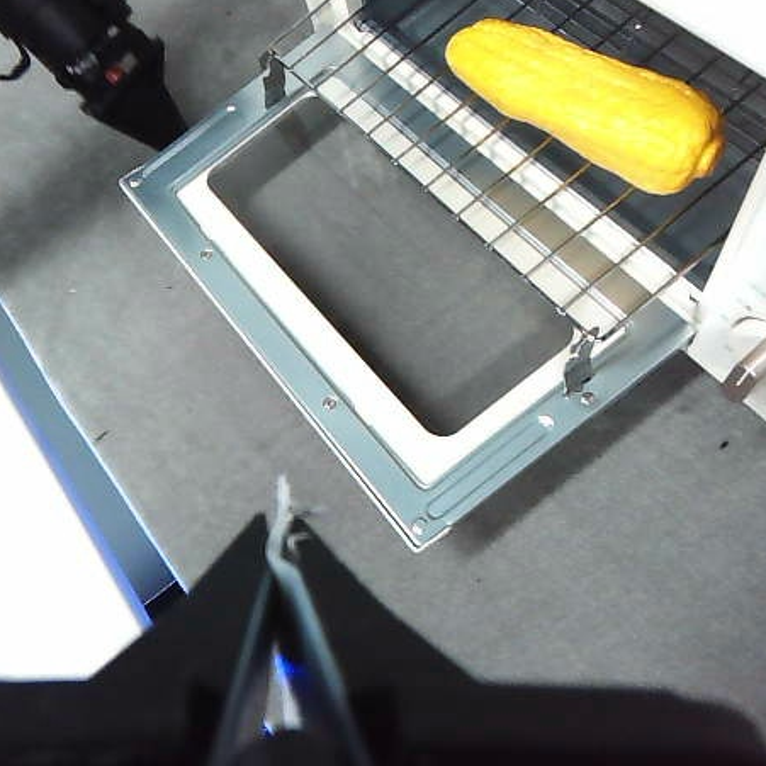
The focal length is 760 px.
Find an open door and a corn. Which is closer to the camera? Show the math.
Open door: at (286, 301), depth ≈ 41.5 cm
Corn: at (581, 102), depth ≈ 32.2 cm
Compare the depths: 32.2 < 41.5
Closer: corn
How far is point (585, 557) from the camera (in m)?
0.366
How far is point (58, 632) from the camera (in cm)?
41.9
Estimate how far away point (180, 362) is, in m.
0.462
